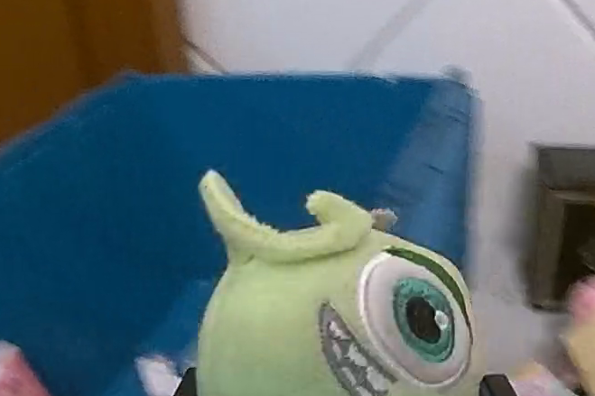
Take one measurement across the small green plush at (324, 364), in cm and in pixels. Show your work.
Real size ≈ 5.5 cm
Opposite edges: (197, 362), (478, 368)
Apparent size = sqrt((478 - 197)^2 + (368 - 362)^2) = 281 px
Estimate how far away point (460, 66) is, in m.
0.694
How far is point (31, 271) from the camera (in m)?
0.491
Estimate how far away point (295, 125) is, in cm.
60.6
